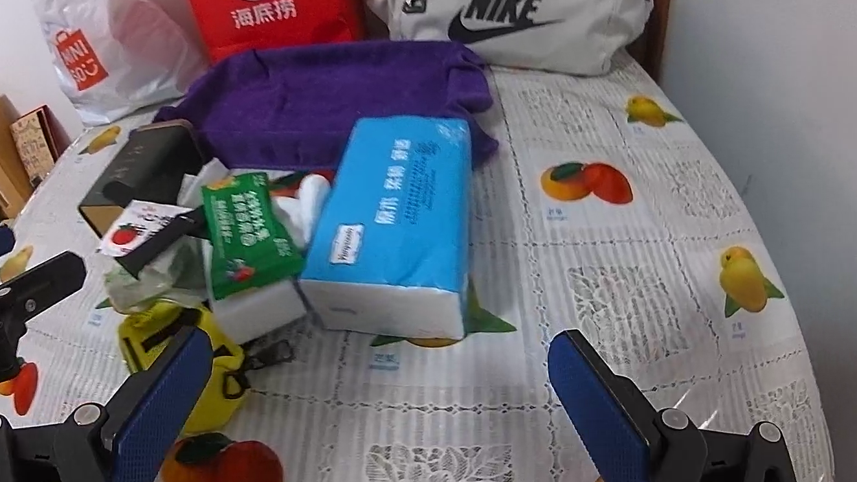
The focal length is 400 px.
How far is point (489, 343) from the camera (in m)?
0.223
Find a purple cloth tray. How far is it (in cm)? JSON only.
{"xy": [276, 107], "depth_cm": 44.1}
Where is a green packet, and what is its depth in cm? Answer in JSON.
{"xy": [254, 251], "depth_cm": 22.7}
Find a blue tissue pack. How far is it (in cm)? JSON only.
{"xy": [388, 256], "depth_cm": 20.9}
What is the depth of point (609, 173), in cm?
30.7
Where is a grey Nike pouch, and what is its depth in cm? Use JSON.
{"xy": [524, 2], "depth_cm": 39.8}
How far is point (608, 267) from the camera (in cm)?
24.5
